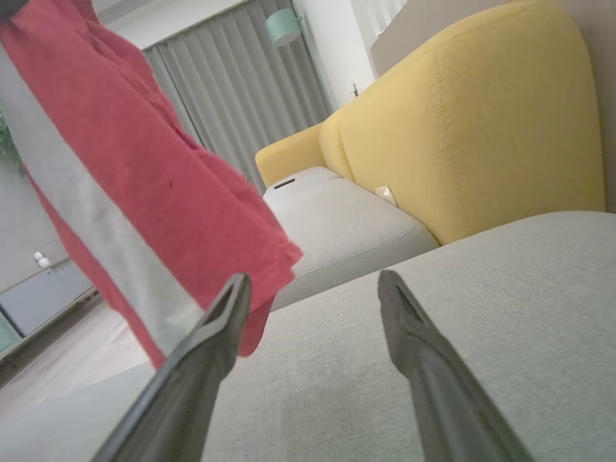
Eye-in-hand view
- what depth is the spot at pixel 274,444 at
[mm]
- 235 mm.
- Quick one: how much further out is the spot at pixel 148,25 than the spot at pixel 202,254, in mm?
- by 3075 mm
- Checking: how far is the spot at pixel 375,162 from my camera right now, in mm?
- About 1059 mm.
- Which is at a greater distance from the camera, the spot at pixel 397,113 or the spot at pixel 199,40?
- The spot at pixel 199,40 is further.
- Judging from the image, how far is the spot at pixel 274,444 from the spot at pixel 375,162, in mm?
- They're about 946 mm apart.
- For this image, determine the depth of the spot at pixel 368,289. [mm]
- Looks like 419 mm.
